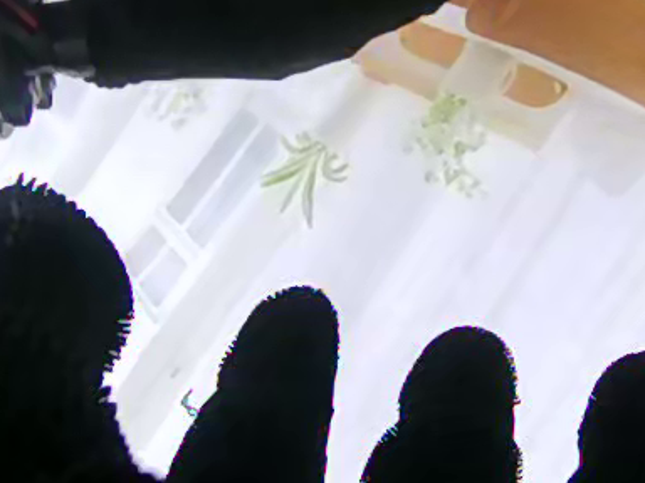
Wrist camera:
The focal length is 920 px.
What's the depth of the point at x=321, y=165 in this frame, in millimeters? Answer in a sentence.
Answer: Relative to the camera, the point at x=321, y=165 sits at a depth of 597 mm.
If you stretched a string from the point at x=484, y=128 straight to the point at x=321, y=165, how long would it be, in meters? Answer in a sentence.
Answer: A straight line from the point at x=484, y=128 to the point at x=321, y=165 would be 0.122 m long.
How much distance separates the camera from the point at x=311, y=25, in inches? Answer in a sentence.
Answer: The distance between the lens and the point at x=311, y=25 is 12.6 in.
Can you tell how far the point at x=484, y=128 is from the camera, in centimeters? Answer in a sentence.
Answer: The z-distance from the camera to the point at x=484, y=128 is 52.0 cm.
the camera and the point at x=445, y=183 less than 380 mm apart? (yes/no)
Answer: no
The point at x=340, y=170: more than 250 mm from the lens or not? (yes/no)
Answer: yes
